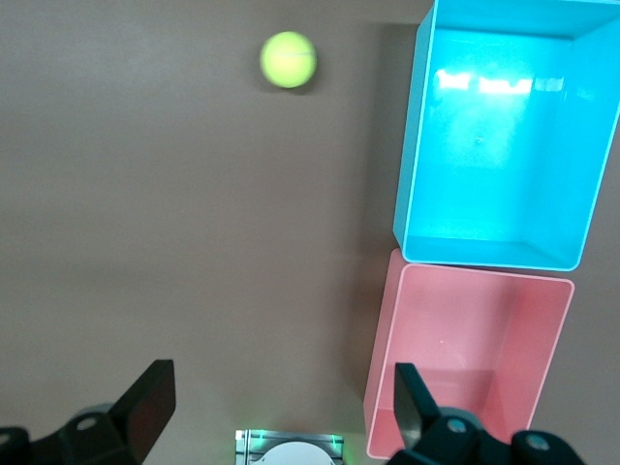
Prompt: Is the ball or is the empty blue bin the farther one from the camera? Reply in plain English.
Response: Measured from the camera, the farther of the ball and the empty blue bin is the empty blue bin.

